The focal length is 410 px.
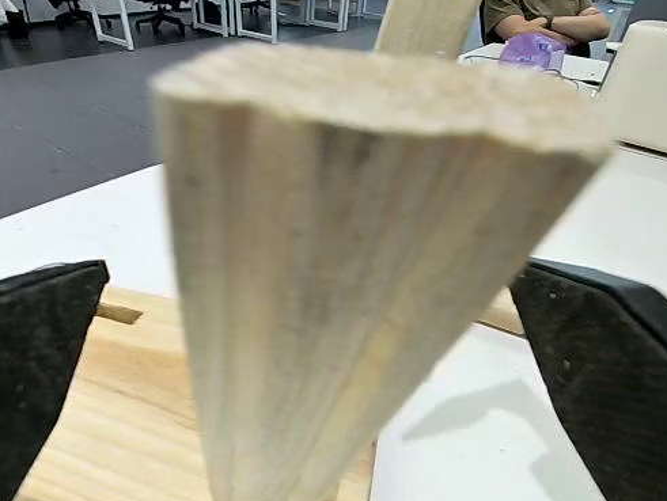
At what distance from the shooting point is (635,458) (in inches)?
2.39

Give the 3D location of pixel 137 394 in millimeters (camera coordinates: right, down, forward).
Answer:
(-82, 61, 172)

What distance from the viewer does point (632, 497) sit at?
0.202ft

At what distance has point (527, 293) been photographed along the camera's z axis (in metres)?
0.09

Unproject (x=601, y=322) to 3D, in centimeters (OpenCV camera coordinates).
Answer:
(4.4, 1.2, 6.7)

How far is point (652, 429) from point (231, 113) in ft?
0.24

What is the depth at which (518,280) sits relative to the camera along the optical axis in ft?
0.28

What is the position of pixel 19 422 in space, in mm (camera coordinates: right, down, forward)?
(-54, 30, 70)

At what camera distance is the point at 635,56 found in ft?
1.70

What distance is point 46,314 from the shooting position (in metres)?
0.08

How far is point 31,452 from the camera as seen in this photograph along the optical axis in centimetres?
7.3

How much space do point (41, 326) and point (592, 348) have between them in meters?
0.10

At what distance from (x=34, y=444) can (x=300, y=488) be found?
0.06 metres

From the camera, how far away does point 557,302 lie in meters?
0.08

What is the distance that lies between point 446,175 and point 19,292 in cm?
7.3

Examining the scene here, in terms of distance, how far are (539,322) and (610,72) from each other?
2.014 ft

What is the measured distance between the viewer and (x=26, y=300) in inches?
2.81
